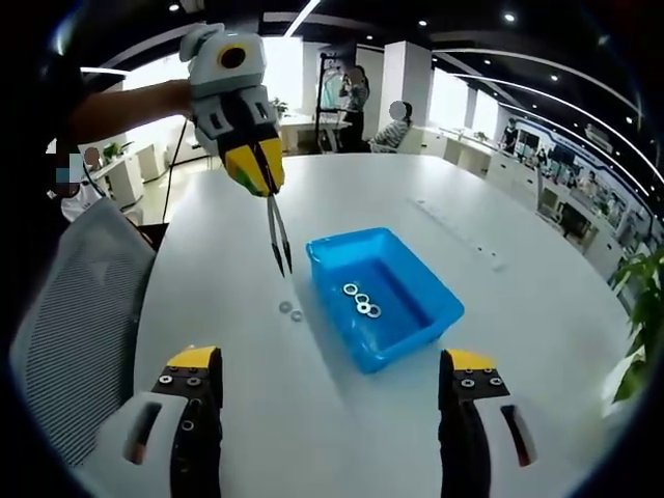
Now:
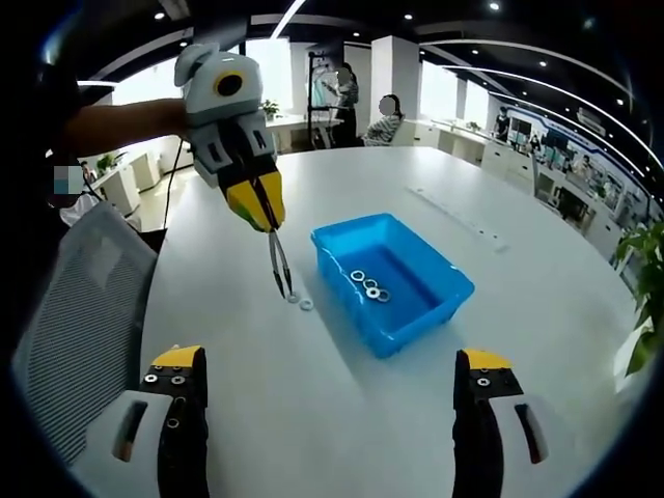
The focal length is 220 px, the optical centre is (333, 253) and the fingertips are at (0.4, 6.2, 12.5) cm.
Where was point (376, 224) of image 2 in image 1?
[372, 238]
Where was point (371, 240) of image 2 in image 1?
[367, 253]
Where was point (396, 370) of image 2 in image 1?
[381, 386]
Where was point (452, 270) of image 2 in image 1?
[444, 290]
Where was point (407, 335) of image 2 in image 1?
[394, 353]
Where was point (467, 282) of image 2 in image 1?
[457, 304]
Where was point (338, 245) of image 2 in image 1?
[333, 257]
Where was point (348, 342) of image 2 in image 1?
[335, 356]
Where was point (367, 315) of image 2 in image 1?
[356, 331]
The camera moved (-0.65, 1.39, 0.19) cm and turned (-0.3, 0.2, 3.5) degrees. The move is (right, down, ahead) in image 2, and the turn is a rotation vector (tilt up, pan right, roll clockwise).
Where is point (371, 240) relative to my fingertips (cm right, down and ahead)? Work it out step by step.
Match in image 1: (367, 253)
Lens distortion: small
Corrected for the turn = (367, 253) rotated by (0.3, -0.2, -3.5) degrees = (366, 250)
Parallax in y = 250 − 240 = 10 px
Pixels from centre = 250 − 253 = -3 px
Depth = (focal length × move down − pixels from centre × move ahead) / parallax = (220 × 1.39 − (-3) × 0.19) / 10 = (305.8 − (-0.57)) / 10 = 306.37 / 10 = 30.6 cm
Right of the camera ≈ 5.5 cm
Down from the camera ≈ -1.9 cm
Offset = (right, down, depth) − fingertips = (5.5, -1.9, 30.6) − (0.4, 6.2, 12.5) = (5.1, -8.1, 18.1) cm
Between the fingers? no
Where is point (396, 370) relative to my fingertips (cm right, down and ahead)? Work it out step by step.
Match in image 1: (381, 386)
Lens distortion: too large to triangulate
Estimated depth ≈ 18.1 cm
Right of the camera ≈ 6.0 cm
Down from the camera ≈ 11.1 cm
Offset = (right, down, depth) − fingertips = (6.0, 11.1, 18.1) − (0.4, 6.2, 12.5) = (5.6, 4.9, 5.6) cm
Between the fingers? no
